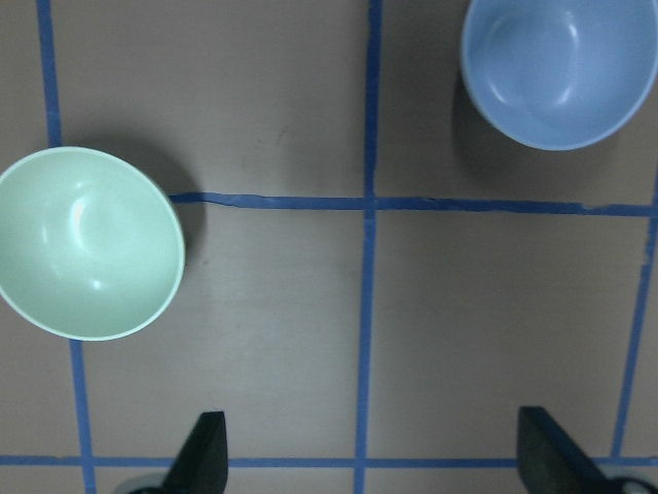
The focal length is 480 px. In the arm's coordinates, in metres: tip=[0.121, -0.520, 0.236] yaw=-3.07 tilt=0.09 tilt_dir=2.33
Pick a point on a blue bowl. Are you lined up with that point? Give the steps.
Blue bowl: pixel (558, 72)
Where the gripper would land: (332, 267)
Gap right in the picture: about 0.173 m
Gap up in the picture: about 0.148 m
Picture right, in the arm's axes = (cos(yaw), sin(yaw)) = (cos(-3.07), sin(-3.07)) = (-0.997, -0.072)
Picture up, in the arm's axes = (-sin(yaw), cos(yaw)) = (0.072, -0.997)
Move = gap right * picture right + gap up * picture up = 0.173 * (-0.997, -0.072) + 0.148 * (0.072, -0.997) = (-0.162, -0.160) m
New position = tip + move = (0.121, -0.520) + (-0.162, -0.160) = (-0.041, -0.680) m
Distance to move = sqrt((-0.162)^2 + (-0.160)^2) = 0.228 m
Lined up (within 0.02 m)? 0.228 >= 0.02, so no
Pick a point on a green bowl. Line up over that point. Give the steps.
Green bowl: pixel (93, 244)
Where the gripper would land: (332, 267)
Gap right in the picture: about -0.188 m
Gap up in the picture: about 0.026 m
Picture right, in the arm's axes = (cos(yaw), sin(yaw)) = (cos(-3.07), sin(-3.07)) = (-0.997, -0.072)
Picture up, in the arm's axes = (-sin(yaw), cos(yaw)) = (0.072, -0.997)
Move = gap right * picture right + gap up * picture up = -0.188 * (-0.997, -0.072) + 0.026 * (0.072, -0.997) = (0.189, -0.012) m
New position = tip + move = (0.121, -0.520) + (0.189, -0.012) = (0.310, -0.532) m
Distance to move = sqrt(0.189^2 + (-0.012)^2) = 0.189 m
Lined up before the move (within 0.02 m)? 0.189 >= 0.02, so no
